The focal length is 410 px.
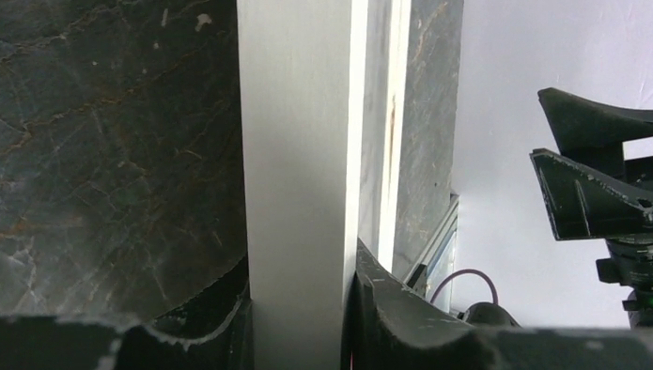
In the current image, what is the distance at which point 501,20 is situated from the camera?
617 millimetres

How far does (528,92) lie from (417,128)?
252 millimetres

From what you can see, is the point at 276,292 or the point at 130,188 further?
the point at 130,188

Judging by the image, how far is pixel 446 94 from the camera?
1.936 ft

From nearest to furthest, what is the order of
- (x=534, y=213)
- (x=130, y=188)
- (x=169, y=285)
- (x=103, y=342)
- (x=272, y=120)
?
(x=103, y=342) < (x=272, y=120) < (x=130, y=188) < (x=169, y=285) < (x=534, y=213)

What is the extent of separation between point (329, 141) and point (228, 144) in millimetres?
152

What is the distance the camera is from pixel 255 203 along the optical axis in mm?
87

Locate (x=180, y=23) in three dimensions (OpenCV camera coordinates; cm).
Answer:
(-6.7, -7.4, 18.5)

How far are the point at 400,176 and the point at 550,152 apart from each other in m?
0.185

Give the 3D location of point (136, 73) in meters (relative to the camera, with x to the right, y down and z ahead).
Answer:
(-0.080, -0.047, 0.169)

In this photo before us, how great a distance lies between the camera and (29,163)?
5.49 inches

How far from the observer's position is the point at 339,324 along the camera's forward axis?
3.70 inches

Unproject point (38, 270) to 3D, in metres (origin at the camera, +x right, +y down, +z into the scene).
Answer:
(-0.108, 0.032, 0.147)

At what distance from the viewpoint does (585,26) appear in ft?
1.878

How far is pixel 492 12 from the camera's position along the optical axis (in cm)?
61.7

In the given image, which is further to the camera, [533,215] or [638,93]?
[533,215]

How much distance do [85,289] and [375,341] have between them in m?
0.147

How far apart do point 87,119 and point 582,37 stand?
0.644m

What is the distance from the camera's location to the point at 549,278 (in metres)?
0.757

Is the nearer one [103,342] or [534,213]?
[103,342]

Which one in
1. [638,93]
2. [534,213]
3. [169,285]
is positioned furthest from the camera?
[534,213]

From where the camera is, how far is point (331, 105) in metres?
0.081
